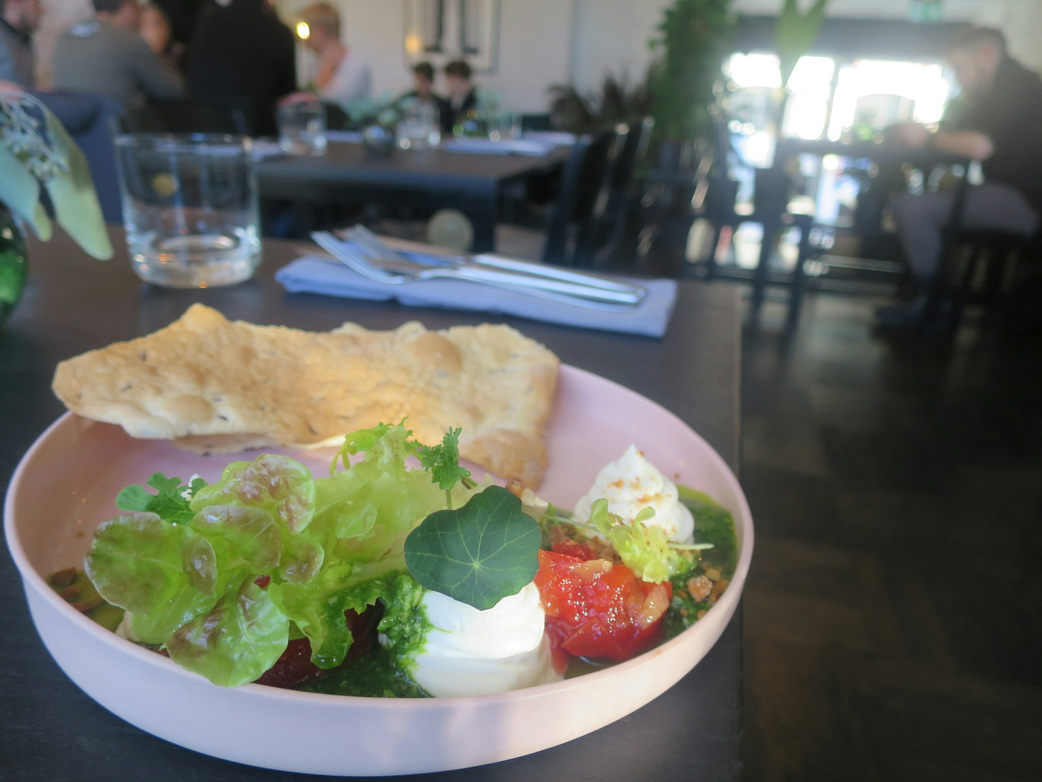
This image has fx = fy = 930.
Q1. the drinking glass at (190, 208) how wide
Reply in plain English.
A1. Close to 0.084m.

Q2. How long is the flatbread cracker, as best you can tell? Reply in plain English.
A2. Somewhere around 0.181m.

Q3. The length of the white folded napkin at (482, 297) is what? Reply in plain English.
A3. Best guess, 0.204m.

